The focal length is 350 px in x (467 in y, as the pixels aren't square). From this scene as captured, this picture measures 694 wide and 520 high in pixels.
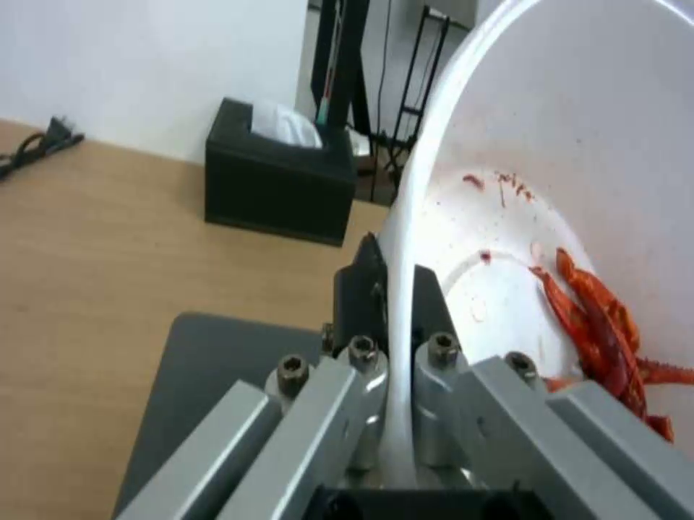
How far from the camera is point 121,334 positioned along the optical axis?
358mm

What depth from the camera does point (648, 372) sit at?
0.694ft

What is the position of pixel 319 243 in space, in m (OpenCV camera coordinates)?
(-0.043, -0.019, 0.527)

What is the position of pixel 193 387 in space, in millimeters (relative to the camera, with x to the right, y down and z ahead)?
(-151, 93, 341)

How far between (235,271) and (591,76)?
1.281ft

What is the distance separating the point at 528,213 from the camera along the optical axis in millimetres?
225

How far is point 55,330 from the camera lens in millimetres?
343

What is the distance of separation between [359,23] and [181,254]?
427mm

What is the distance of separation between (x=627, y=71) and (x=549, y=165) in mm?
50

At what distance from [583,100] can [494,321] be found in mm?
105

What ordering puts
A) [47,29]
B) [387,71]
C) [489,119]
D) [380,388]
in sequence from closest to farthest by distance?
[380,388]
[489,119]
[47,29]
[387,71]

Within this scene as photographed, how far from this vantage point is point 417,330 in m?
0.112

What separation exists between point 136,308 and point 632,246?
0.441 meters

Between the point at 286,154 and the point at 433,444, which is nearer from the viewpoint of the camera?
the point at 433,444

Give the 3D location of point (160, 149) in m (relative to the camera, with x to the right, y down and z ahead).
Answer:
(-0.296, -0.131, 0.552)

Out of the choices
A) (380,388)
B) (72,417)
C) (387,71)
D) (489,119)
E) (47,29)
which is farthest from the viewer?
(387,71)

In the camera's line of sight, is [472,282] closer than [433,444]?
No

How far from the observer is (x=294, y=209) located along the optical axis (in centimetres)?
49.2

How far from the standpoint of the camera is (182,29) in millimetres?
480

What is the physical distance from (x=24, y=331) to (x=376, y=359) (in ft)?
1.296

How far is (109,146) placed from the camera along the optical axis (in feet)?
1.783

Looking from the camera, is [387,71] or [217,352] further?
[387,71]

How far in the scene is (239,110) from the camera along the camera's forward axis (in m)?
0.513
